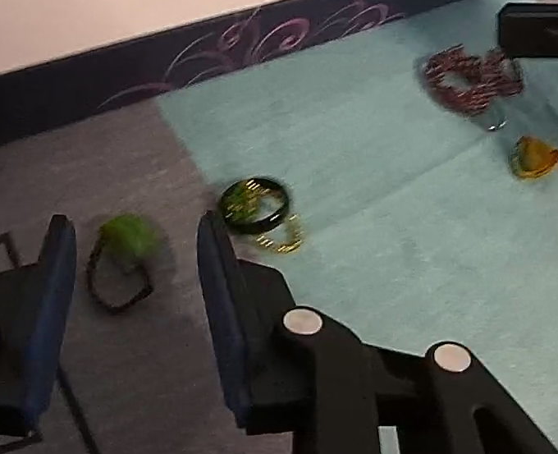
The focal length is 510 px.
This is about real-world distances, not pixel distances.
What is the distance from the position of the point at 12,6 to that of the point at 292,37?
0.115 metres

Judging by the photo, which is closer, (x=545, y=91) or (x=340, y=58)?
(x=340, y=58)

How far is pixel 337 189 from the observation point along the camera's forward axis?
0.555 ft

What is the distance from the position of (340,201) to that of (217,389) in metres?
0.072

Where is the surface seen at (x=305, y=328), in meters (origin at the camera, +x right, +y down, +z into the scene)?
(0.005, 0.018, 0.086)

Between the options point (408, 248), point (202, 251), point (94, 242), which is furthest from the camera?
point (408, 248)

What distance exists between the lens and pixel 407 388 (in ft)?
0.270

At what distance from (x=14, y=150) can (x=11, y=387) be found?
0.336 ft

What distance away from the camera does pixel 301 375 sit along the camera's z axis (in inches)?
3.20

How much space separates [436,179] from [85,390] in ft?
0.447

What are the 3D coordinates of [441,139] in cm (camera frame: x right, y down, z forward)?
(6.6, -3.1, 19.3)

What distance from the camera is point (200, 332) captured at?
0.136m

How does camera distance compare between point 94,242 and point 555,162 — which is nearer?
point 94,242

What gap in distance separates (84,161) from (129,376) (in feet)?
0.228

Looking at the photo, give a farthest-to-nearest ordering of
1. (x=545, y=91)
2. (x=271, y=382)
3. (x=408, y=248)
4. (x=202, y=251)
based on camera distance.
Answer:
(x=545, y=91), (x=408, y=248), (x=202, y=251), (x=271, y=382)

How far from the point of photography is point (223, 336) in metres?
0.094

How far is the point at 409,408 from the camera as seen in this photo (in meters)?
0.081

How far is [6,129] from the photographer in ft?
0.449

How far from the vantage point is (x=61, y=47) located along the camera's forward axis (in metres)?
0.166

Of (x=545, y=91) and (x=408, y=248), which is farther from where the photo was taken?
(x=545, y=91)

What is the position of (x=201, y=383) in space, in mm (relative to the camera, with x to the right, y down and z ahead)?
(-18, 42, 129)

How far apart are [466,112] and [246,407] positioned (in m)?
0.169

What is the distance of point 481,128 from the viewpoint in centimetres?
20.2
